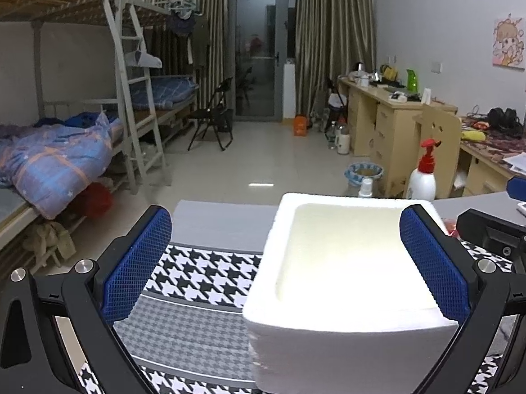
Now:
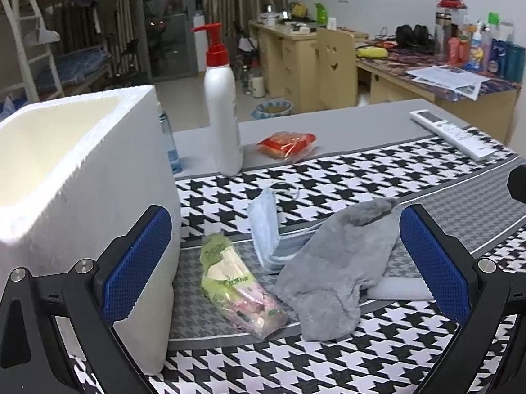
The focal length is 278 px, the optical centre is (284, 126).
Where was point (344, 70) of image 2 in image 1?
[447, 150]
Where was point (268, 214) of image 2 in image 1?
hidden
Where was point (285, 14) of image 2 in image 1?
[376, 76]
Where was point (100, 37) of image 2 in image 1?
[190, 67]
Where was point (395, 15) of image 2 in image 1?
[486, 94]
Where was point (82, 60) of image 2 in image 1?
[170, 86]
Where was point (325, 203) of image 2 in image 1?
hidden
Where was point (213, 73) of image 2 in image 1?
[424, 178]
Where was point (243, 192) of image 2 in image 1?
hidden
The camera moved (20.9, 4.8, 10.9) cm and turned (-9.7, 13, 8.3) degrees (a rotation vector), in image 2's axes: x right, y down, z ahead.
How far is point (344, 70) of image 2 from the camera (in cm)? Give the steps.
Same point in image 1: (447, 150)
Lens distortion: too large to triangulate
Depth by eye ≈ 110.6 cm
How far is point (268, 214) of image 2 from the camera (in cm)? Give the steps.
Same point in image 1: hidden, so can't triangulate
Depth by eye ≈ 25.5 cm
